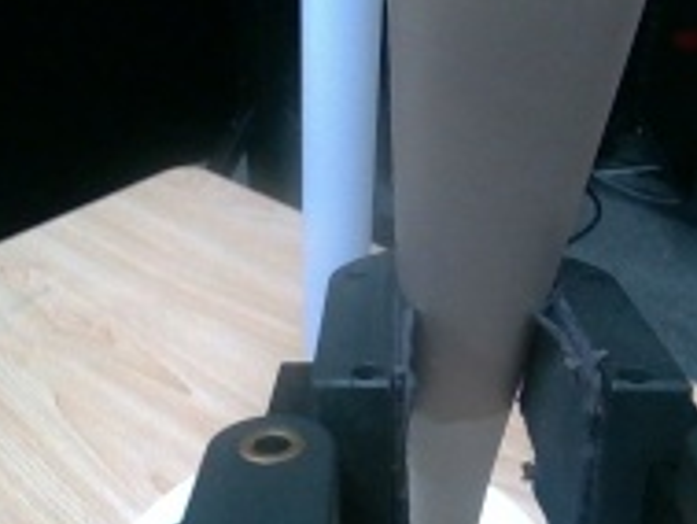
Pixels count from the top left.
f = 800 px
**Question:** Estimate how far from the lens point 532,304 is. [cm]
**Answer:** 8.7 centimetres

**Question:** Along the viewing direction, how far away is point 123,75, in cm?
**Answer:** 147.6 centimetres

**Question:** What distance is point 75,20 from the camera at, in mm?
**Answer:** 1378 millimetres

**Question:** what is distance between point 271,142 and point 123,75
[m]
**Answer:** 0.321 metres

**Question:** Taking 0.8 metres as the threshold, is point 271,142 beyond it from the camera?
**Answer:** yes

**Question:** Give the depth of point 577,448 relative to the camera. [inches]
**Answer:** 3.1 inches

